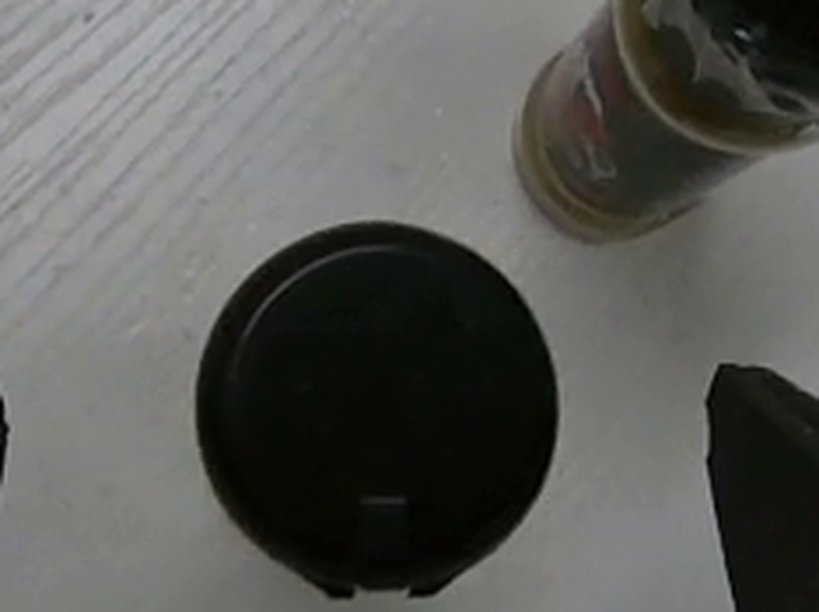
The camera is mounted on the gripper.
Estimate the dark-lidded jar's real width, not how big it looks in the image. I need it in meters. Leave out the unit. 0.040
